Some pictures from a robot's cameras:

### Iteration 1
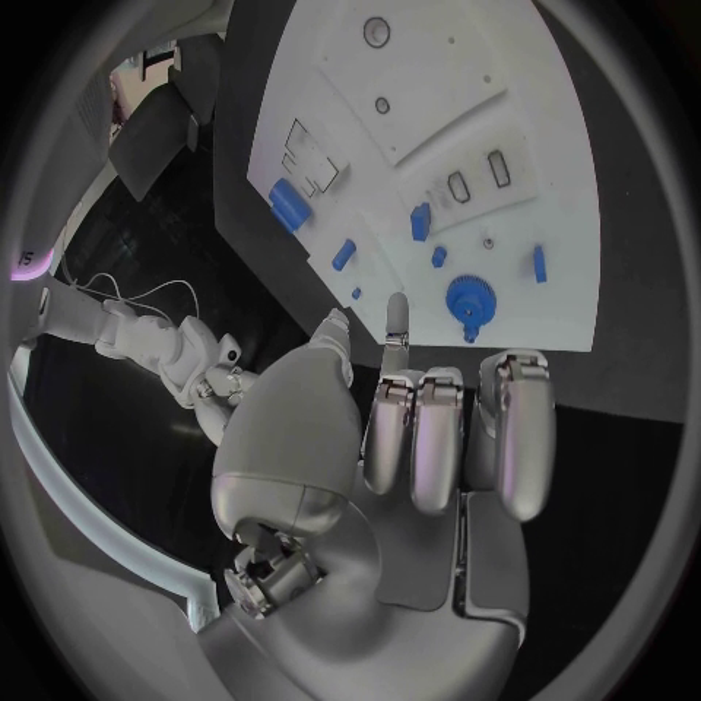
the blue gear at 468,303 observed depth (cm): 19.0
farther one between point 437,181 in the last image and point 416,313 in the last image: point 416,313 in the last image

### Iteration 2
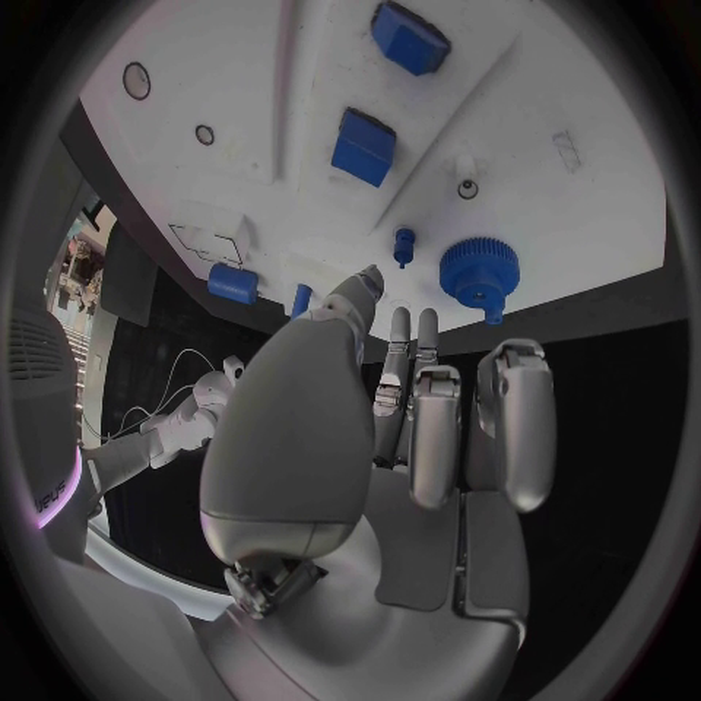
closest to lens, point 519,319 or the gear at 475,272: gear at 475,272

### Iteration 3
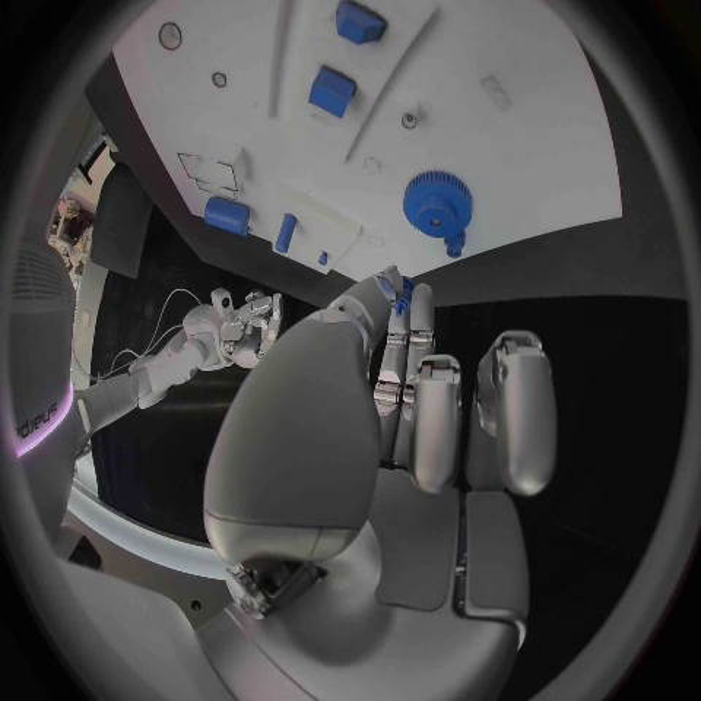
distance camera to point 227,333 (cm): 31.6
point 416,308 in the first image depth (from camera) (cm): 27.6
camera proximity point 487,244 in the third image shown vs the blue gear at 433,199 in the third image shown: blue gear at 433,199 in the third image shown
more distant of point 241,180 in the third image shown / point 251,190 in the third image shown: point 251,190 in the third image shown
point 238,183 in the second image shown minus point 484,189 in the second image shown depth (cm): 2.7
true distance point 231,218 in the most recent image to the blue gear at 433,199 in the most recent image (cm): 23.9
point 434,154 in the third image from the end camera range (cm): 12.3
